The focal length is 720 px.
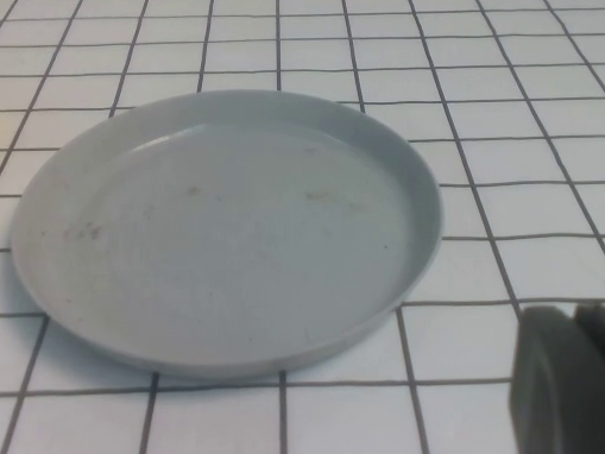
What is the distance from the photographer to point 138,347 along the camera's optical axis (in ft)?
0.945

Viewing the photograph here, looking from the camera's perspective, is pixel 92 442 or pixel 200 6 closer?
pixel 92 442

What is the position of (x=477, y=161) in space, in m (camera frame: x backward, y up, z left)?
(-0.387, 0.035, -0.093)

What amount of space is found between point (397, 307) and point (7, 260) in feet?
0.582

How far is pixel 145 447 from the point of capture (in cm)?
25.8

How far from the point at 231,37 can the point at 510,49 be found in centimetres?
18.7

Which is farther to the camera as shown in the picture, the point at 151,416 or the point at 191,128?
the point at 191,128

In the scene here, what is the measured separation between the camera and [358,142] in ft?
1.263

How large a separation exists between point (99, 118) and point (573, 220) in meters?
0.264

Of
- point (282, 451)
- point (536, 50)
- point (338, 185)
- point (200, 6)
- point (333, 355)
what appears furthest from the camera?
point (200, 6)

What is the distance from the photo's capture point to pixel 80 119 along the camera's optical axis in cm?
41.8

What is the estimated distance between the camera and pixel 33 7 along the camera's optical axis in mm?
529

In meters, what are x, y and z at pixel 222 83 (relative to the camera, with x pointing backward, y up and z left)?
(-0.447, 0.089, 0.049)

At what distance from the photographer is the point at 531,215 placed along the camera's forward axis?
354mm

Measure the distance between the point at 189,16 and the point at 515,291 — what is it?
321 millimetres

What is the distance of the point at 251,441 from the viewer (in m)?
0.259

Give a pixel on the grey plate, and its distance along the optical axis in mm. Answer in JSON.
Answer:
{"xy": [225, 224], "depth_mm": 345}

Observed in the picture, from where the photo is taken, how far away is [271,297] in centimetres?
30.8
